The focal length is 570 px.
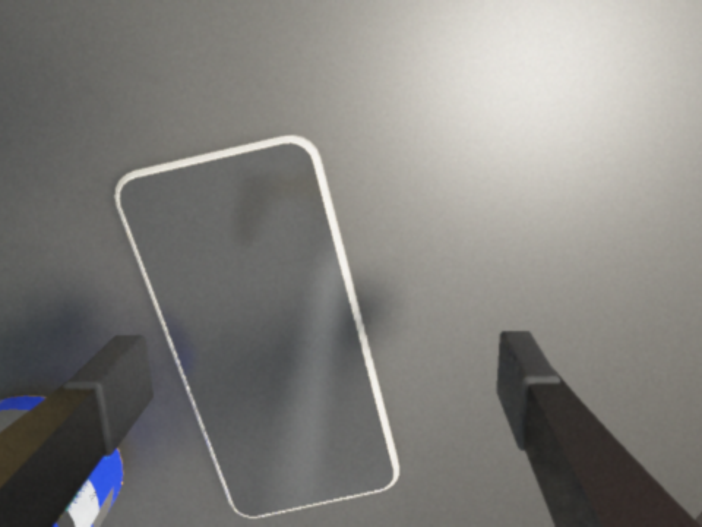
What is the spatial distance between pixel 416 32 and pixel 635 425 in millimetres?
188

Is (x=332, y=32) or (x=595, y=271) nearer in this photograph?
(x=332, y=32)

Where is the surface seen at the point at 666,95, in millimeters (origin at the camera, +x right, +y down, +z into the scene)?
(114, -61, 199)

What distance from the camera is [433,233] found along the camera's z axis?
8.52 inches

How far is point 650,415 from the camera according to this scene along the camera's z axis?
0.24 m

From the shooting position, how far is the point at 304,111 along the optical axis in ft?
0.67

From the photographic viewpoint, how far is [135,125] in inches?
8.11

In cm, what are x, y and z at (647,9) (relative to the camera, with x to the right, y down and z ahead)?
(10.2, -8.8, 19.1)

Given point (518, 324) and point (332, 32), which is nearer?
point (332, 32)

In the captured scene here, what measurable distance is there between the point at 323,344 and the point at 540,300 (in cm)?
8.8

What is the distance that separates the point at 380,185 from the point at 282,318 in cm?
6.3

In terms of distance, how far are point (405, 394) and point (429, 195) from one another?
0.279 ft

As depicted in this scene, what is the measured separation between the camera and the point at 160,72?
0.20 meters

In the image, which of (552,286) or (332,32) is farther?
(552,286)

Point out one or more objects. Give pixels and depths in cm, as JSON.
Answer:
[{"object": "phone", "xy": [263, 322], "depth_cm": 22.0}]

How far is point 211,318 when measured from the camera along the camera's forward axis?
219 millimetres

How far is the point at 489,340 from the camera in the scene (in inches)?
9.06

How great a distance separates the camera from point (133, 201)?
206mm
